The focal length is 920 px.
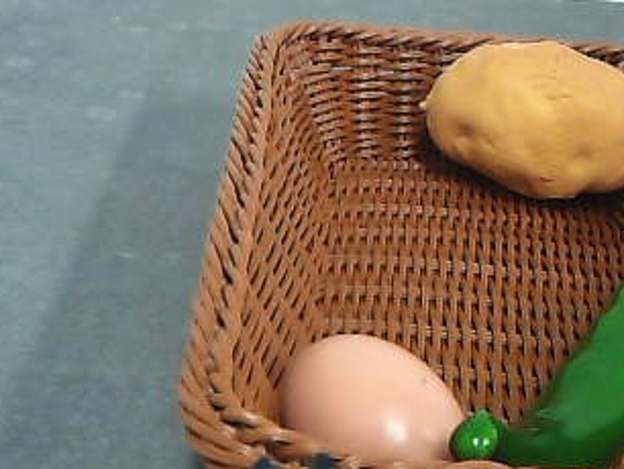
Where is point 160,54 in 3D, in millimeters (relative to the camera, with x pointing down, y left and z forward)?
(-111, 93, 570)

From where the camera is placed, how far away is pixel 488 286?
363 millimetres

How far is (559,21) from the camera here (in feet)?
2.29

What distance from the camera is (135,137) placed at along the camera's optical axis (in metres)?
0.47

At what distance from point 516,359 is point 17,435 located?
17.0 cm

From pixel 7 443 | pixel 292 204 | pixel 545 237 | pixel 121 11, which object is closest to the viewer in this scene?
pixel 7 443

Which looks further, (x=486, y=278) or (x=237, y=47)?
(x=237, y=47)

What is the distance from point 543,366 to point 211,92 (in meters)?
0.28

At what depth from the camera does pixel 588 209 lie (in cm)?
42.0

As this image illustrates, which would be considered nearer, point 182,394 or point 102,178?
point 182,394

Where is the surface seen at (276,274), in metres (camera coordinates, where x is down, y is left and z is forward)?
(0.013, 0.012, 0.306)

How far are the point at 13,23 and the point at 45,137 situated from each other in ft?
0.55

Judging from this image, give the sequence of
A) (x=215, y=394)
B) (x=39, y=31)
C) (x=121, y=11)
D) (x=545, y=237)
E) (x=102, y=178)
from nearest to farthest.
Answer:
(x=215, y=394) < (x=545, y=237) < (x=102, y=178) < (x=39, y=31) < (x=121, y=11)

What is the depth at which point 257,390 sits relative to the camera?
259 millimetres

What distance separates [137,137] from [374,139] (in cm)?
12.0

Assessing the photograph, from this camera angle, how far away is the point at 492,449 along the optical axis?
24.1 cm

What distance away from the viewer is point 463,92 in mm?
396

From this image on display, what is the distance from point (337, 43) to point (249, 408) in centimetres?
24.2

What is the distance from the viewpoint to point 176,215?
1.345ft

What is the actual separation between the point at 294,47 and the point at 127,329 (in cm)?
16.5

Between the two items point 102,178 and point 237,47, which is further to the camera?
point 237,47

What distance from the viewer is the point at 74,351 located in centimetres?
32.3

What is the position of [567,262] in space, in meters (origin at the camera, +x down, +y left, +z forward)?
(0.011, -0.106, 0.385)
